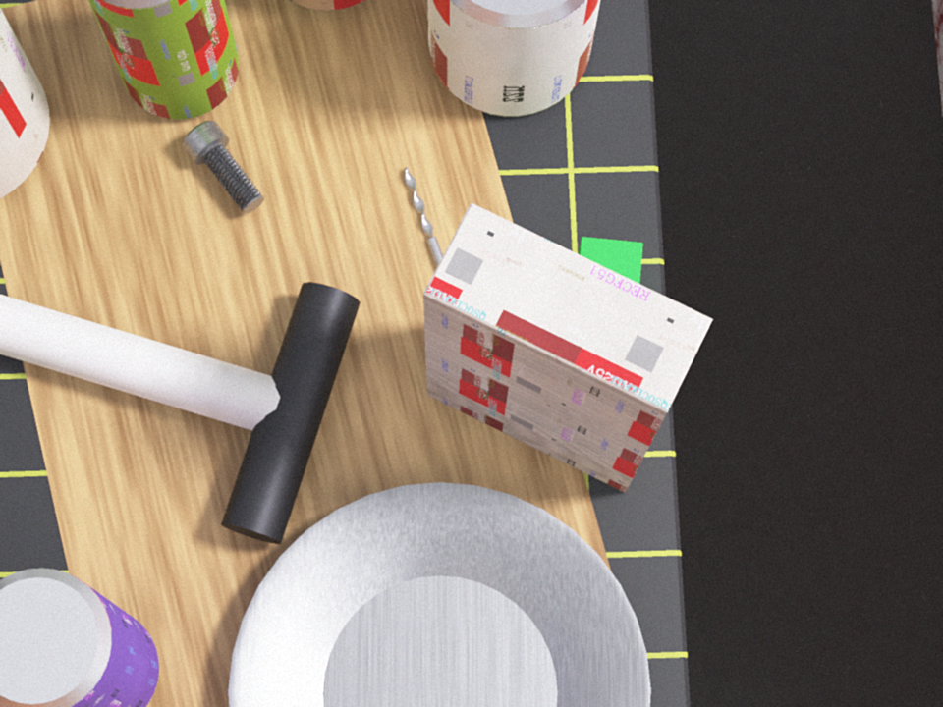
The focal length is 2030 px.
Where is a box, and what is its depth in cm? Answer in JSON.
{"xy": [554, 347], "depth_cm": 71.6}
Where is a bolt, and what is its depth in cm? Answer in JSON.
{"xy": [222, 164], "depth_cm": 89.5}
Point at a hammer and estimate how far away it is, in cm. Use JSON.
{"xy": [212, 388], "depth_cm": 85.9}
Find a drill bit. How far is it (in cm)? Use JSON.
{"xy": [424, 220], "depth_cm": 90.0}
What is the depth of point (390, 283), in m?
0.897
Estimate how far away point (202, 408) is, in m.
0.863
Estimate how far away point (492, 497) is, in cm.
85.7
